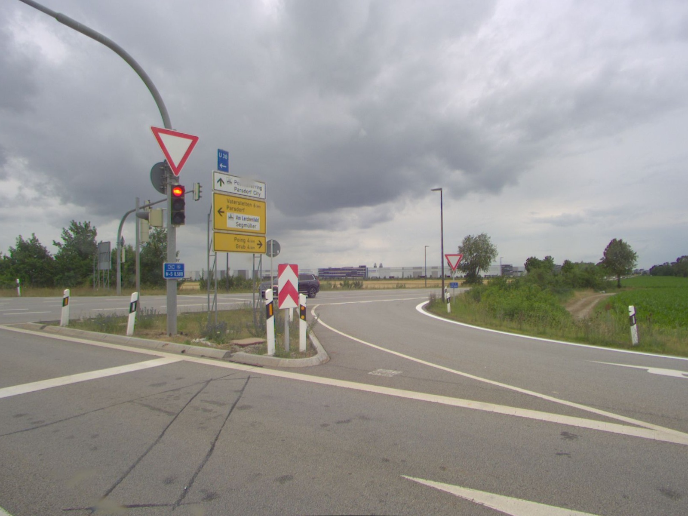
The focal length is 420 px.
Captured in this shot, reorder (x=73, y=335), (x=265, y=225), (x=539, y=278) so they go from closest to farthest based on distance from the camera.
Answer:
(x=73, y=335)
(x=265, y=225)
(x=539, y=278)

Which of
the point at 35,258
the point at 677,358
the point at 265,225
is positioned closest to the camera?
the point at 677,358

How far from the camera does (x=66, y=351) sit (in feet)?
26.2

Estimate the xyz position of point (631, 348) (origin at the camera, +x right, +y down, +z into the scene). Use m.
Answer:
(6.92, 2.10, 10.02)

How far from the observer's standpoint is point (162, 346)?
27.4ft

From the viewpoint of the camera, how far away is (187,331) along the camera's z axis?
10.8m

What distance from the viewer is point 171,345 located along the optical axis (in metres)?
8.22

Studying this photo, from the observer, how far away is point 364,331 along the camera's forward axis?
11541mm

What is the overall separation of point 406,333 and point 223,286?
3529cm

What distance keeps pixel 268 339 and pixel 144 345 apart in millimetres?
2662

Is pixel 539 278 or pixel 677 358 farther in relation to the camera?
pixel 539 278

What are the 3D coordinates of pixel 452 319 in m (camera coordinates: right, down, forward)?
(4.59, 2.51, 17.79)

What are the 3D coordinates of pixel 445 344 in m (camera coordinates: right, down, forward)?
(2.28, 1.87, 9.44)

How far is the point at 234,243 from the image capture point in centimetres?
1292

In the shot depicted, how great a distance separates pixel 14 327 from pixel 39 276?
109 ft

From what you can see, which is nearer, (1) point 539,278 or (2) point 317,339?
(2) point 317,339

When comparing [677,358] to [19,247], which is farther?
[19,247]

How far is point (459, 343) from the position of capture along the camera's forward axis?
961cm

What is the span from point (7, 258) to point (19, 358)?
136ft

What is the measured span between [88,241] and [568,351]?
43.2 metres

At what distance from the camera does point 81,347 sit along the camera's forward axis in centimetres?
840

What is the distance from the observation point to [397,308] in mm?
22852

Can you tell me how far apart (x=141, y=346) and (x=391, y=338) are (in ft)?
18.0
